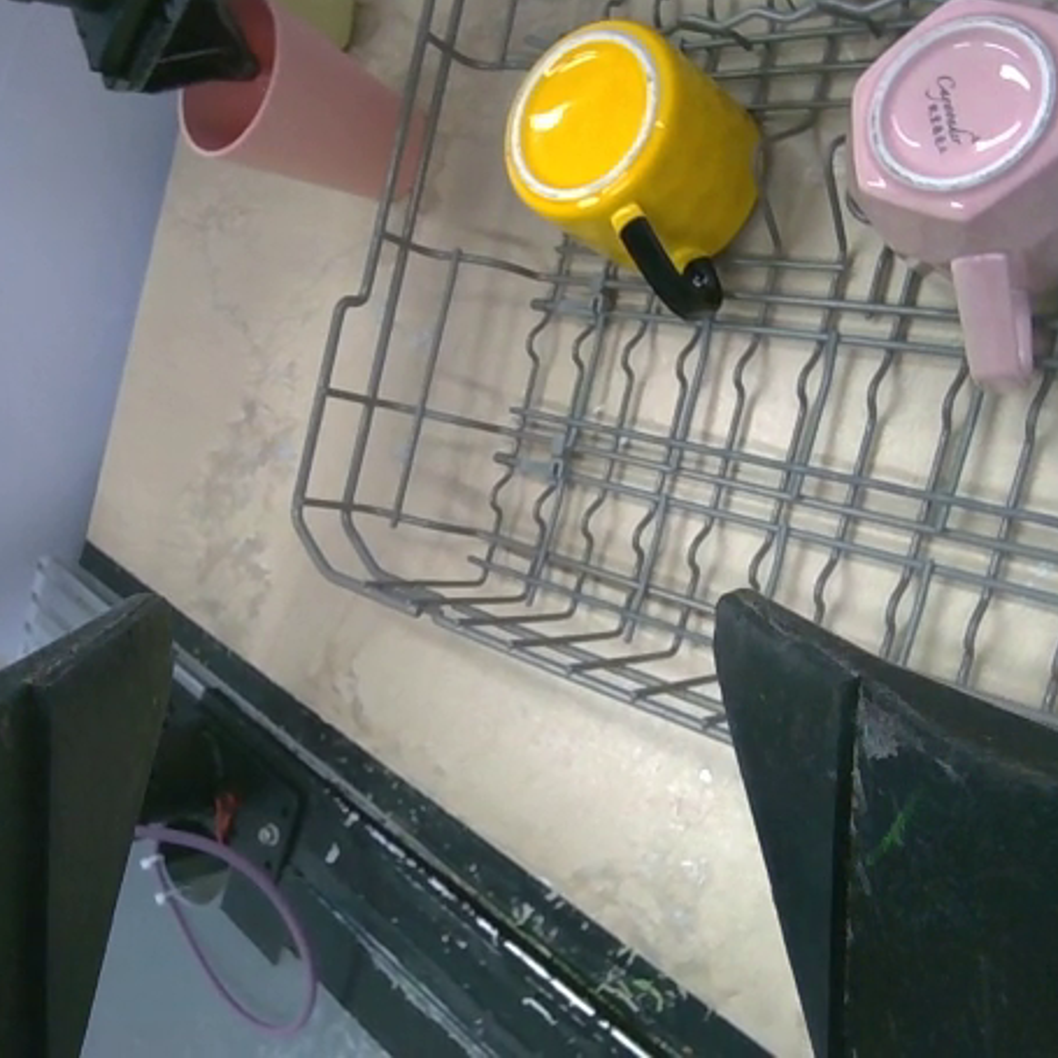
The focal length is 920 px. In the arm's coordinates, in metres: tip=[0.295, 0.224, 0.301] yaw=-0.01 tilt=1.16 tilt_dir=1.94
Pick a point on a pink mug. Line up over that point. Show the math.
Pink mug: at (991, 105)
Going straight down, the gripper lands at: (914, 617)
Gap right in the picture ≈ 0.061 m
Gap up in the picture ≈ 0.140 m
Picture right, in the arm's axes = (cos(yaw), sin(yaw)) = (cos(-0.01), sin(-0.01)) = (1.000, -0.010)
Picture up, in the arm's axes = (-sin(yaw), cos(yaw)) = (0.010, 1.000)
Move = gap right × picture right + gap up × picture up = 0.061 × (1.000, -0.010) + 0.140 × (0.010, 1.000) = (0.062, 0.139) m
New position = tip + move = (0.295, 0.224) + (0.062, 0.139) = (0.357, 0.363) m
Length of the move = √(0.062² + 0.139²) = 0.152 m
Already lined up (within 0.02 m)? 0.152 ≥ 0.02, so no
